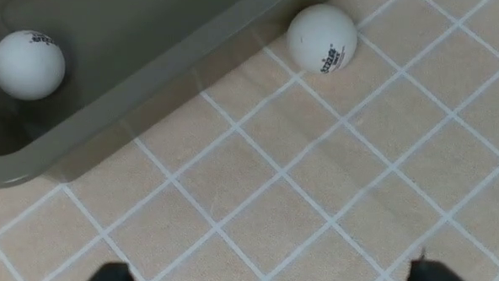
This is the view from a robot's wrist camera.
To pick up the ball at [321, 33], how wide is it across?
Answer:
39 millimetres
